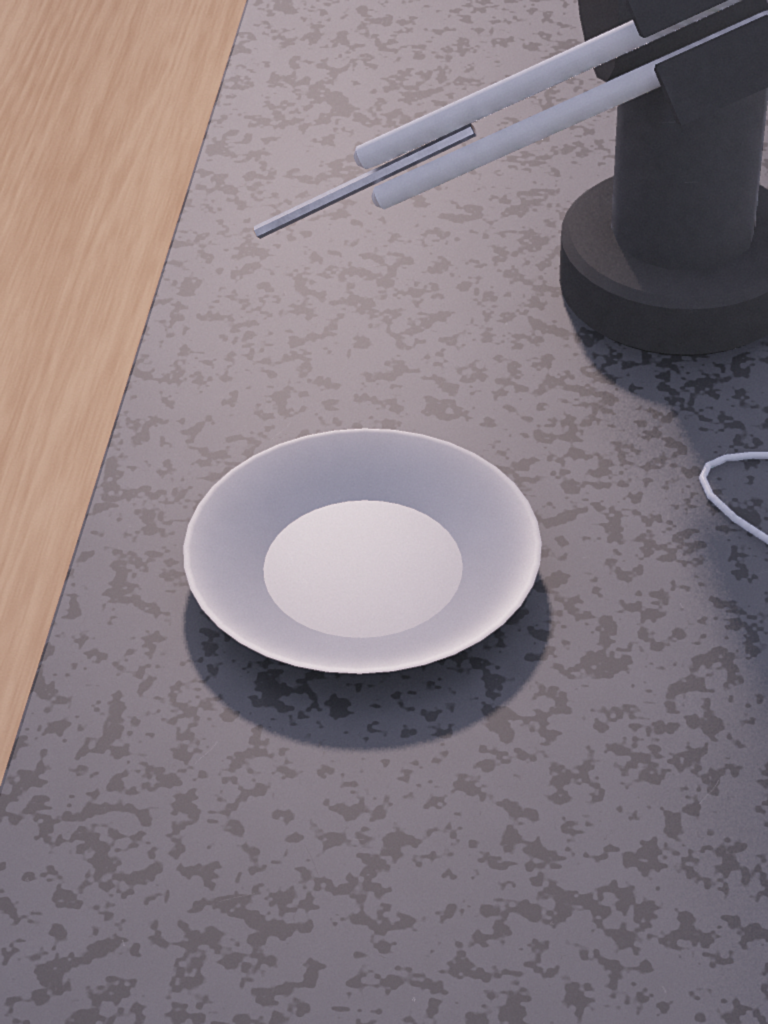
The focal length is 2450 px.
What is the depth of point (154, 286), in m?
2.36
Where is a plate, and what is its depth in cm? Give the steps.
Position in the image: (362, 550)
Opposite edges: (184, 551), (540, 551)
Span in pixels = 540 - 184 = 356 px
Actual span ≈ 15.2 cm
Distance = focal length * actual span / span in pixels = 2450 * 15.2 / 356 = 104.6 cm
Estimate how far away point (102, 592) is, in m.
1.06
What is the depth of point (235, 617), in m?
1.02
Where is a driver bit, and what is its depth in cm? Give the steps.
Position in the image: (365, 180)
Opposite edges: (255, 233), (474, 129)
Span in pixels = sqrt((474 - 255)^2 + (233 - 129)^2) = 242 px
Actual span ≈ 6.6 cm
Distance = focal length * actual span / span in pixels = 2450 * 6.6 / 242 = 66.8 cm
